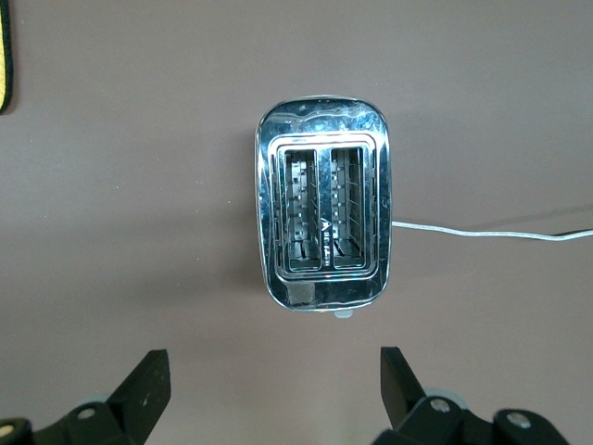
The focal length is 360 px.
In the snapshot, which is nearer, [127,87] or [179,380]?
[127,87]

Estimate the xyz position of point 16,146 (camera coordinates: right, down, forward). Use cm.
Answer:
(-44.9, -12.4, 56.4)

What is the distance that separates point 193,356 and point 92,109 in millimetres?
439

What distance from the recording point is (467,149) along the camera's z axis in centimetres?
57.7

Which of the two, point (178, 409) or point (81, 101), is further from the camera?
point (178, 409)

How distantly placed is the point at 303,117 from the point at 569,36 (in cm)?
48.0

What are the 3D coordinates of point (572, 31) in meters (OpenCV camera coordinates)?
(0.424, -0.299, 0.552)

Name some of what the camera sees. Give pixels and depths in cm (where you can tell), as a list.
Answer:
- cord (484, 234)
- toaster (324, 213): 41.0 cm

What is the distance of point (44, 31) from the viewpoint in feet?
1.77

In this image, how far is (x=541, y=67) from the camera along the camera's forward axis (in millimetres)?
560

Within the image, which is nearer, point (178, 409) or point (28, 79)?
point (28, 79)

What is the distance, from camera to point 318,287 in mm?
419

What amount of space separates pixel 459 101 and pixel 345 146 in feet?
0.94

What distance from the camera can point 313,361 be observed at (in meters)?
0.63

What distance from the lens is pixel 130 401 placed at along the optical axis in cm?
11.6

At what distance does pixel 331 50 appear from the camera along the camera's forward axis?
550mm

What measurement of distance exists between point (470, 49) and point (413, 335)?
1.565 feet

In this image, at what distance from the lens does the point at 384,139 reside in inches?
15.61
